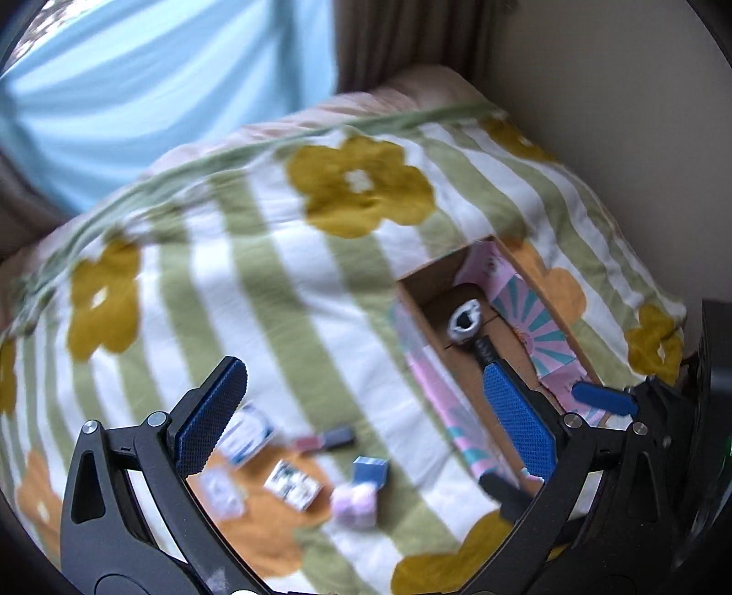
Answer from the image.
pixel 217,247 camera depth (centimeters)	42.5
larger camera distance pixel 480,61 or pixel 399,197	pixel 480,61
spatial distance pixel 543,425 to pixel 155,143 (centimeters)	105.3
pixel 543,425 z-depth (centimeters)	6.3
pixel 182,174 to pixel 399,197 straight line (centimeters)	45.3
depth at pixel 433,212 (centimeters)	46.3
